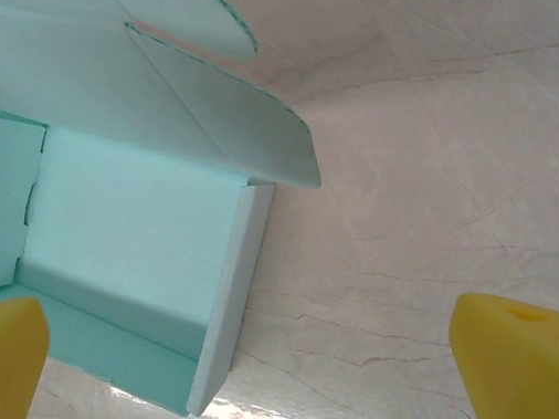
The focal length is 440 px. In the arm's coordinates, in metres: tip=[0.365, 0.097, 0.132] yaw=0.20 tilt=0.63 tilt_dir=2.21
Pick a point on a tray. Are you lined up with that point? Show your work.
Tray: pixel (129, 230)
Where the gripper would land, going straight down: (321, 252)
Gap right in the picture ≈ -0.106 m
Gap up in the picture ≈ 0.009 m
Picture right, in the arm's axes = (cos(yaw), sin(yaw)) = (cos(0.20), sin(0.20)) = (0.980, 0.199)
Picture up, in the arm's axes = (-sin(yaw), cos(yaw)) = (-0.199, 0.980)
Move = gap right · picture right + gap up · picture up = -0.106 · (0.980, 0.199) + 0.009 · (-0.199, 0.980) = (-0.106, -0.012) m
Target = tip + move = (0.365, 0.097) + (-0.106, -0.012) = (0.259, 0.085) m
Distance to move = √((-0.106)² + (-0.012)²) = 0.107 m
Lined up (within 0.02 m)? 0.107 ≥ 0.02, so no
